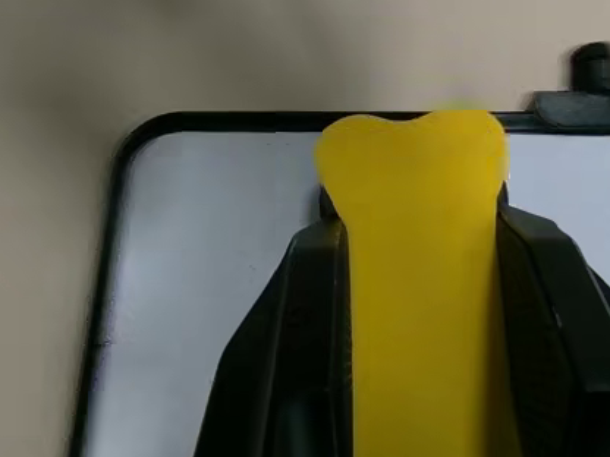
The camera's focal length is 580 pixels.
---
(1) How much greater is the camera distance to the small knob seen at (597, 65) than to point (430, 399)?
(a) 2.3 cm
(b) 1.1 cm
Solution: (a)
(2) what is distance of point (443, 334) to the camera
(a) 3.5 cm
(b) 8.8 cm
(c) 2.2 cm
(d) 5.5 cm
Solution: (b)
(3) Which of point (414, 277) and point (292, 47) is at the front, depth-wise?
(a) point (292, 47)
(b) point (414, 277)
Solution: (b)
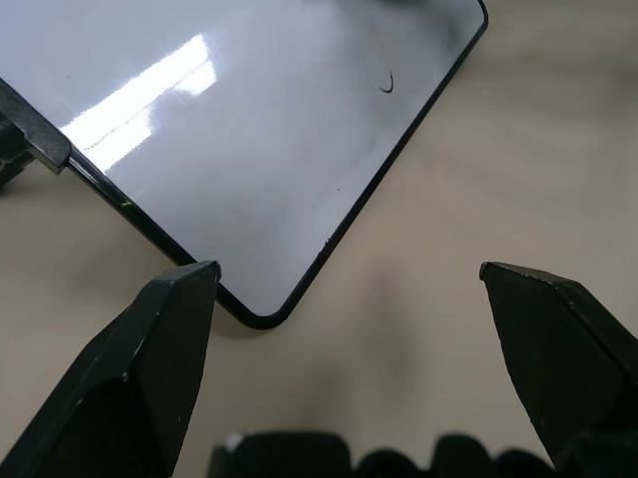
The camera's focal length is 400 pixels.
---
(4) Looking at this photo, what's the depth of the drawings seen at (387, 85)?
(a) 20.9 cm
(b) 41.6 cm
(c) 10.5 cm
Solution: (a)
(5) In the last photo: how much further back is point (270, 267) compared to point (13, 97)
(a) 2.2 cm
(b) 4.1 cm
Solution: (b)
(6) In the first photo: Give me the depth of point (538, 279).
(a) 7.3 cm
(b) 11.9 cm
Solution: (a)
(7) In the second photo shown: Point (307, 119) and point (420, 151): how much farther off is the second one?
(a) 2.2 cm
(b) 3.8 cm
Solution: (b)
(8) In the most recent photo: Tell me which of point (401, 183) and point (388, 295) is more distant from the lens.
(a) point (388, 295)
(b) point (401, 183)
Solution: (b)
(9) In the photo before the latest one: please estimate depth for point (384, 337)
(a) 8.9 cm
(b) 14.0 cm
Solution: (a)
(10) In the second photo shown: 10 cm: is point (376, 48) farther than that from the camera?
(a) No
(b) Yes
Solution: (b)
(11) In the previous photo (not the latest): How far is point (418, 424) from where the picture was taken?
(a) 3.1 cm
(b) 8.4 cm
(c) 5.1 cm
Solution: (b)
